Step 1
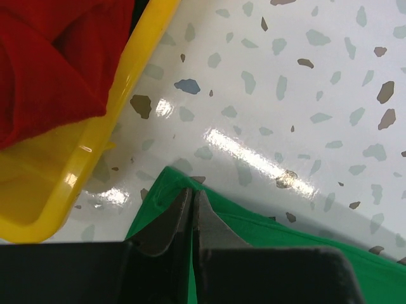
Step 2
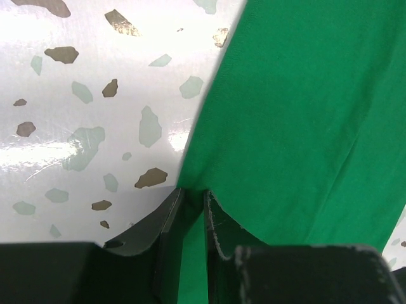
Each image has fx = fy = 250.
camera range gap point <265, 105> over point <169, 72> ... 0.022m
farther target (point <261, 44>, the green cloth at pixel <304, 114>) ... the green cloth at pixel <304, 114>
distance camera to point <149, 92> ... 0.131m
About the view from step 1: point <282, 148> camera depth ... 0.202m
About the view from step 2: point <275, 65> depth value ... 0.148m
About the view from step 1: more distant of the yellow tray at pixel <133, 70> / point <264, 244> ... point <264, 244>
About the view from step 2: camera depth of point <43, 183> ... 0.126m
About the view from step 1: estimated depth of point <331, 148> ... 0.206m
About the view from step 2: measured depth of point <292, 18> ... 0.143m
